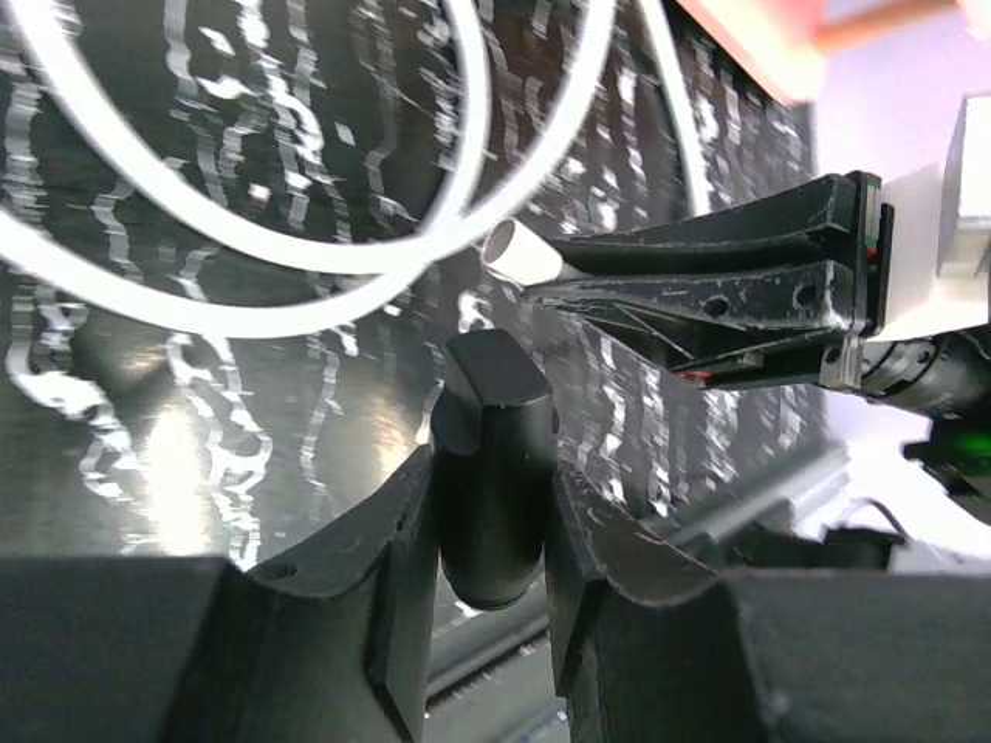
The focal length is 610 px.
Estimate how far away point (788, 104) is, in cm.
64.1
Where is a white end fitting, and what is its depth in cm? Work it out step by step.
Location: (517, 254)
Edges: (514, 282), (545, 240)
Size in pixels = √((545 - 514)² + (282 - 240)²) = 52 px
True size ≈ 2.2 cm
Depth = focal length · true size / size in pixels = 610 · 2.2 / 52 = 25.8 cm
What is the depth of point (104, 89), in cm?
24.4
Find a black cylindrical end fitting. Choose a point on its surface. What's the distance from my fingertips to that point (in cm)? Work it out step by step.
Where the fingertips would meet: pixel (489, 455), depth ≈ 14.9 cm
Black cylindrical end fitting: pixel (493, 424), depth ≈ 10.3 cm
Ahead = object depth - fingertip depth = 10.3 - 14.9 = -4.6 cm
Right of the fingertips ≈ 0.1 cm
Down from the fingertips ≈ -1.1 cm
Straight-line distance = √(ahead² + right² + down²) = √((-4.6)² + 0.1² + (-1.1)²) = 4.7 cm
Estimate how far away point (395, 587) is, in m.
0.075
